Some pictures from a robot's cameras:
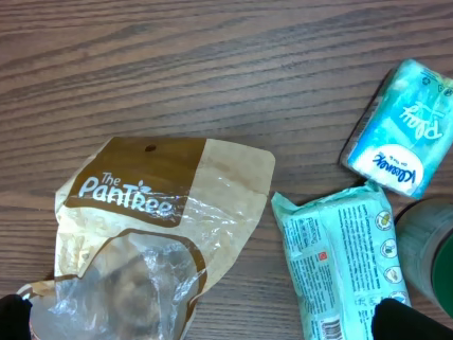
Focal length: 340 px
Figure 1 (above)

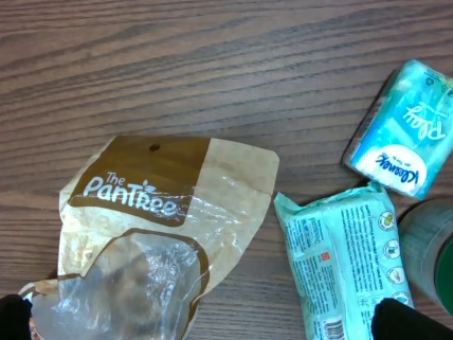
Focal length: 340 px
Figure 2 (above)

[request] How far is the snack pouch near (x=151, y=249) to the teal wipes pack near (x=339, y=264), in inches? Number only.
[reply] 4.9
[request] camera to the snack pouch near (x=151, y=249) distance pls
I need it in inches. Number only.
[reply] 8.6
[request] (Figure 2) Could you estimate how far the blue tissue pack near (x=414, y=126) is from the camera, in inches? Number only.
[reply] 8.3
